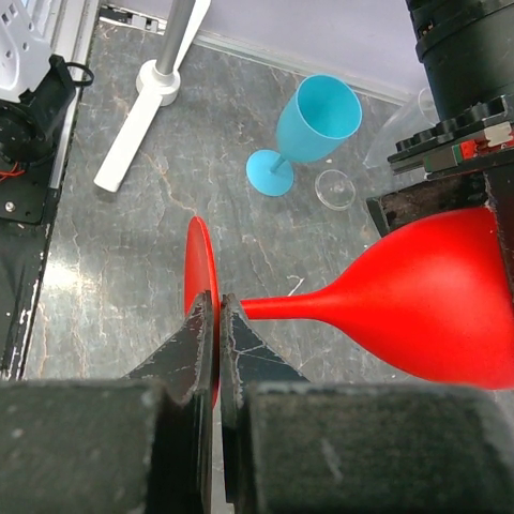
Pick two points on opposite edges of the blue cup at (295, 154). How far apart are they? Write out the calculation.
True size ~ 18.3 cm
Opposite edges: (267, 195), (344, 83)
Apparent size = sqrt((344 - 267)**2 + (195 - 83)**2) = 136 px
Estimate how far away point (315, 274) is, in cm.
58.8
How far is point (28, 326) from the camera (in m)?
0.463
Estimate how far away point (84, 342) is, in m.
0.475
